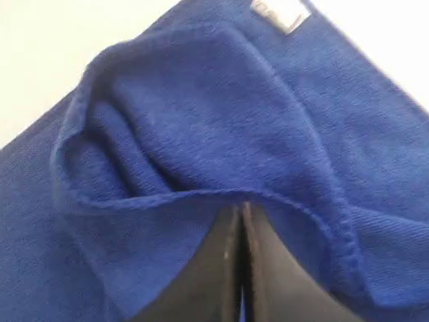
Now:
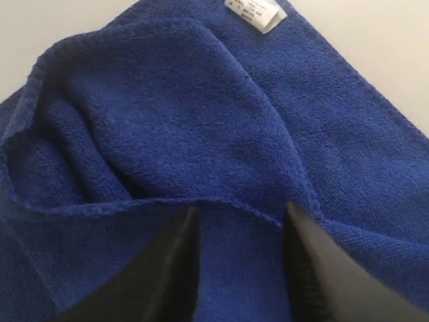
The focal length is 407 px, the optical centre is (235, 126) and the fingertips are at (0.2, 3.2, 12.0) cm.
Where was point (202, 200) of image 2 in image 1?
[235, 191]
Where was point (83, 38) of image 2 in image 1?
[125, 46]
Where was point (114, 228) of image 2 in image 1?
[158, 219]
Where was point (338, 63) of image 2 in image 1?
[358, 58]
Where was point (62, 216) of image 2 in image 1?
[114, 209]
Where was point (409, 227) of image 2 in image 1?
[426, 210]
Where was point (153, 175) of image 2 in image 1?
[190, 170]
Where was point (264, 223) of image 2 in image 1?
[293, 210]
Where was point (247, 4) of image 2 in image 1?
[272, 6]
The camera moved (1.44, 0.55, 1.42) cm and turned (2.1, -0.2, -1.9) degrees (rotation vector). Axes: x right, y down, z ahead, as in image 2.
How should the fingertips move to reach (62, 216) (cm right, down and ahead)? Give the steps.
In image 1: (114, 209)
Lens distortion: small
With the camera's turn undone = (114, 209) rotated by (-2.1, 0.2, 1.9) degrees = (112, 220)
Shift in x = 112 − 62 = 50 px
Pixels from centre = 112 − 235 = -123 px
Depth = (focal length × move right − pixels from centre × move ahead) / shift = (407 × 1.44 − (-123) × 1.42) / 50 = (586.08 − (-174.66)) / 50 = 760.74 / 50 = 15.2 cm
Right of the camera = (x − centre x) × depth / focal length = (62 − 235) × 15.2 / 407 = -6.5 cm
Down from the camera = (y − centre y) × depth / focal length = (216 − 126) × 15.2 / 407 = 3.4 cm
From the fingertips = (right, down, depth) − fingertips = (-6.5, 3.4, 15.2) − (0.2, 3.2, 12.0) = (-6.7, 0.2, 3.2) cm
Between the fingers? no
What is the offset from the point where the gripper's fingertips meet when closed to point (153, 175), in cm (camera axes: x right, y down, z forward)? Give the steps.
In image 1: (190, 170)
Lens distortion: small
With the camera's turn undone = (190, 170) rotated by (-2.1, 0.2, 1.9) degrees = (190, 184)
Shift in x = 190 − 153 = 37 px
Pixels from centre = 190 − 235 = -45 px
Depth = (focal length × move right − pixels from centre × move ahead) / shift = (407 × 1.44 − (-45) × 1.42) / 37 = (586.08 − (-63.9)) / 37 = 649.98 / 37 = 17.6 cm
Right of the camera = (x − centre x) × depth / focal length = (153 − 235) × 17.6 / 407 = -3.5 cm
Down from the camera = (y − centre y) × depth / focal length = (175 − 126) × 17.6 / 407 = 2.1 cm
From the fingertips = (right, down, depth) − fingertips = (-3.5, 2.1, 17.6) − (0.2, 3.2, 12.0) = (-3.7, -1.1, 5.6) cm
Between the fingers? no
